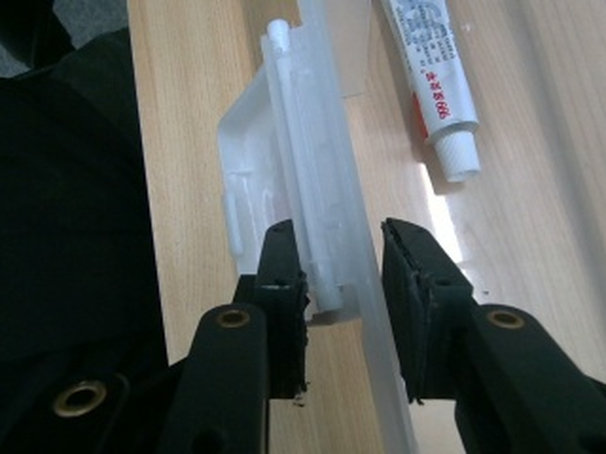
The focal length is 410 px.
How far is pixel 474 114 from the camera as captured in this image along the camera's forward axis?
0.516ft

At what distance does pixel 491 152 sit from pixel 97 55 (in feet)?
0.985

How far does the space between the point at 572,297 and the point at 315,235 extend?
13.5cm

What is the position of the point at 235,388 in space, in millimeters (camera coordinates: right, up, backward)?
(-9, -21, -54)

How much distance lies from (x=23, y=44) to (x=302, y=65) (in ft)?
1.468

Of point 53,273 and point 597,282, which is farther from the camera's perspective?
point 53,273

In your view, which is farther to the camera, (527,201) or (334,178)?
(527,201)

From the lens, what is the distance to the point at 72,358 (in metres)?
0.196

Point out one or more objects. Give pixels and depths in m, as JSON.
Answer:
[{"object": "tube", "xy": [438, 86], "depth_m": 0.161}]

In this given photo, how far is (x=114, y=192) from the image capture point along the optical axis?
0.236 metres

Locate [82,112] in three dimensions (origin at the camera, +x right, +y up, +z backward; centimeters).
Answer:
(-15.2, 7.9, -28.4)

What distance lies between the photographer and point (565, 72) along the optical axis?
6.97 inches

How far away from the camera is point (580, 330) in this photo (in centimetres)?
15.9

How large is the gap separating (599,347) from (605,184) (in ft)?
0.216

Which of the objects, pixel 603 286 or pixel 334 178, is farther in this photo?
pixel 603 286

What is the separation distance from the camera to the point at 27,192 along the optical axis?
0.205m

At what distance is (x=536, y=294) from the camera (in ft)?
0.535

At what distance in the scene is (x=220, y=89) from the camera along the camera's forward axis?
19.6 centimetres
